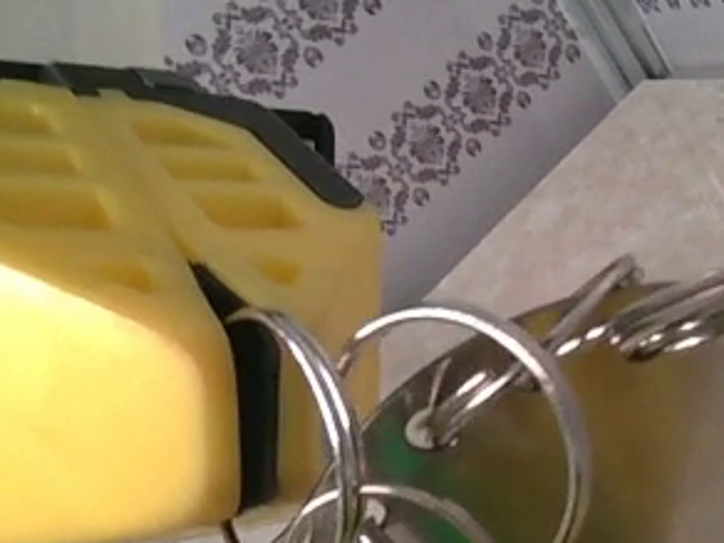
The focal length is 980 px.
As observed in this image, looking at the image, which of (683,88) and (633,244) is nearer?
(633,244)

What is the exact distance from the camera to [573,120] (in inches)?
32.66

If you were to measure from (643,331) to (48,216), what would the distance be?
5.9cm

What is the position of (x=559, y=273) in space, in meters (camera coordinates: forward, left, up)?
(0.640, -0.130, -0.001)

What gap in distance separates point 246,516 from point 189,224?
0.096 feet

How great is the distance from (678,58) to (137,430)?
0.788 meters

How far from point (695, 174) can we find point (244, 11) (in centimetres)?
33.1

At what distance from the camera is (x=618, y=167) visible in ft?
2.304

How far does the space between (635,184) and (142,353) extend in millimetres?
623

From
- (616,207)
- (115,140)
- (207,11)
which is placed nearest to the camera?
(115,140)

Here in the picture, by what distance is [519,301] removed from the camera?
25.42 inches

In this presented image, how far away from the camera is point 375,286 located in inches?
4.05

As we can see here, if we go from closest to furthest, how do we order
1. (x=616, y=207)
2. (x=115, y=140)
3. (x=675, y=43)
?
(x=115, y=140) → (x=616, y=207) → (x=675, y=43)

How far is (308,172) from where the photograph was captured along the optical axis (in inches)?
4.67

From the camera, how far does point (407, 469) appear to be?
0.093 meters

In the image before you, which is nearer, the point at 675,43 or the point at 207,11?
the point at 207,11

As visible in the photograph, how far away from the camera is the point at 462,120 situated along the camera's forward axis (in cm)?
79.5

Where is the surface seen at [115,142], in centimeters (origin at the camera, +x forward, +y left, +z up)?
(11.3, 2.6, 1.3)

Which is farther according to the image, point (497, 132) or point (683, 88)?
point (497, 132)

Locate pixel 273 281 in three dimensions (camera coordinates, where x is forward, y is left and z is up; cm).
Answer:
(9.0, 0.8, -0.1)

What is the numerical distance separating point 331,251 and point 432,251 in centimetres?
69.3

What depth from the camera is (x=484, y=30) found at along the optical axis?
79.1 cm

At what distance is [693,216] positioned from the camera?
0.587m
